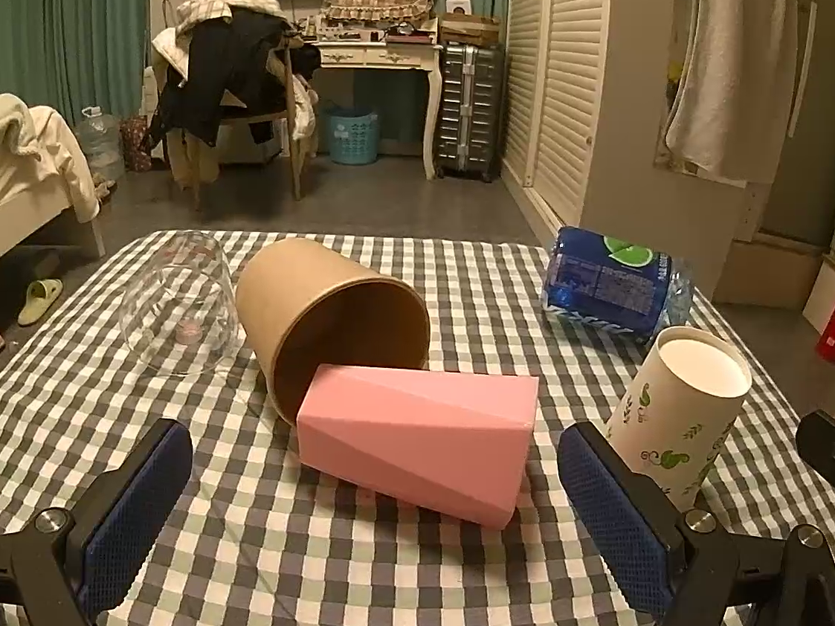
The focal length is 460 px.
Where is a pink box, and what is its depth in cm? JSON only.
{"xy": [433, 439], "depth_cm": 16.8}
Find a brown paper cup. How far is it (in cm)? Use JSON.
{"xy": [293, 301], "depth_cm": 20.5}
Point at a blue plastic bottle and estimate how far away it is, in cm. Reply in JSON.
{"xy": [603, 281], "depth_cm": 29.0}
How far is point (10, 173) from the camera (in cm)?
98.9
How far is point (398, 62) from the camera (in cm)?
205.5
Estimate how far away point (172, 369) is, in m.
0.271
